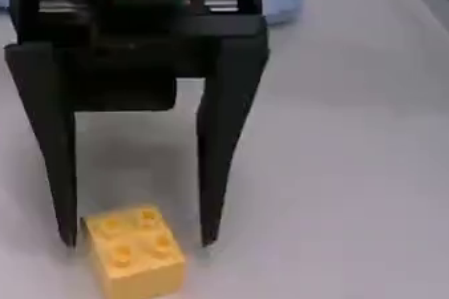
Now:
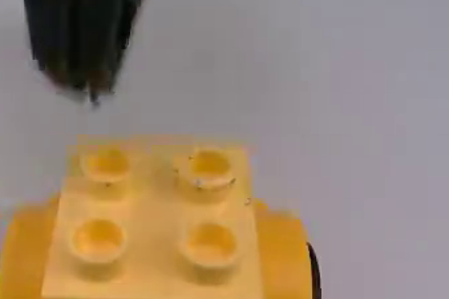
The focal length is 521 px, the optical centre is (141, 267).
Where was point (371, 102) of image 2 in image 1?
[263, 259]
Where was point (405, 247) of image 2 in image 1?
out of view
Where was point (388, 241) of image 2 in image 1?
out of view
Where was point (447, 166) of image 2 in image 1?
out of view
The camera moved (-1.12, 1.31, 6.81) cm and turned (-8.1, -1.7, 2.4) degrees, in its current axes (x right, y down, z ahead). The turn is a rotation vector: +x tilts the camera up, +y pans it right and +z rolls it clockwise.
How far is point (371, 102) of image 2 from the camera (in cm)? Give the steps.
In image 1: (263, 259)
Lens distortion: small
With the camera's turn undone = (263, 259) rotated by (8.1, 1.7, -2.4) degrees = (279, 179)
Shift in x = 279 - 371 = -92 px
Pixels from centre = 279 - 141 = 138 px
Depth = (focal length × move right - pixels from centre × move ahead) / shift = (521 × (-1.12) - 138 × 6.81) / (-92) = (-583.52 - 939.78) / (-92) = -1523.3 / (-92) = 16.6 cm
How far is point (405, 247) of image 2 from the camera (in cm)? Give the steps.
In image 1: out of view, so can't triangulate
Depth ≈ 13.2 cm
